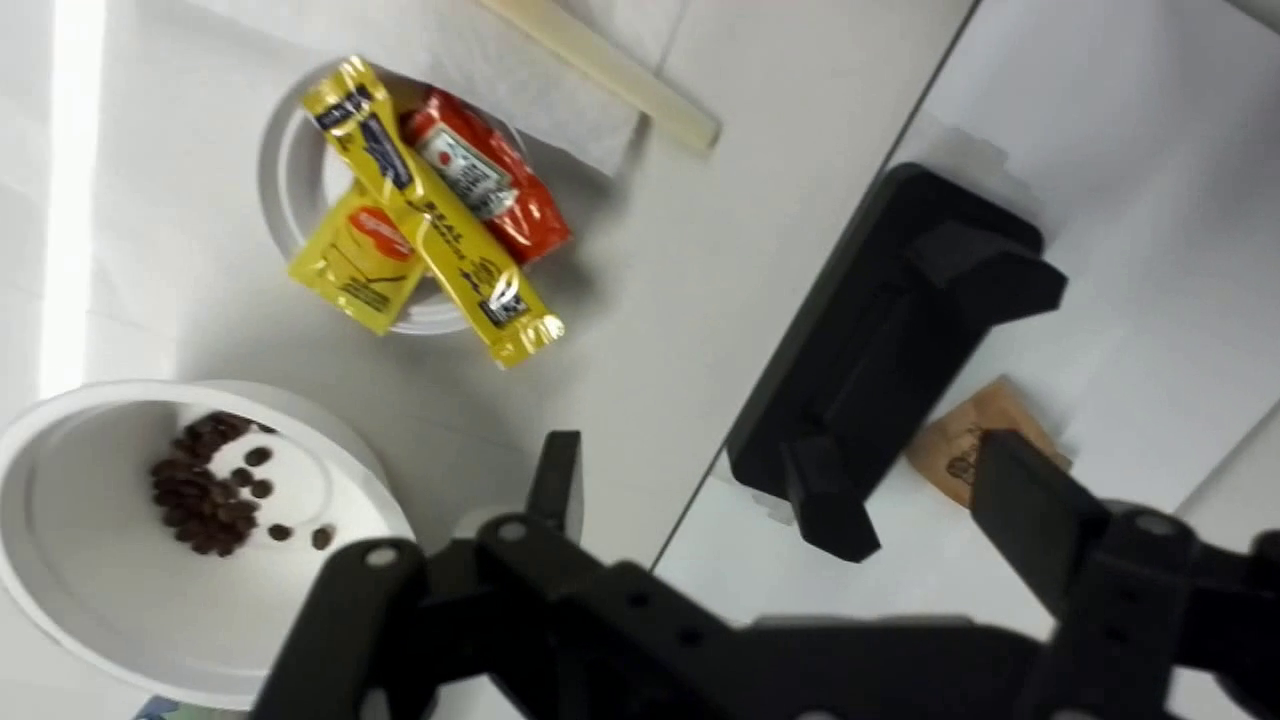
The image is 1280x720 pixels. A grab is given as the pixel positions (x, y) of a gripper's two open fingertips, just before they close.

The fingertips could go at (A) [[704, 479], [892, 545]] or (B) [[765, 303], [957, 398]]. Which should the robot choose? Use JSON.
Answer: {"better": "B", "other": "off_balance"}

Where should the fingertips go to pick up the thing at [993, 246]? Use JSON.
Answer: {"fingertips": [[772, 307], [954, 391]]}

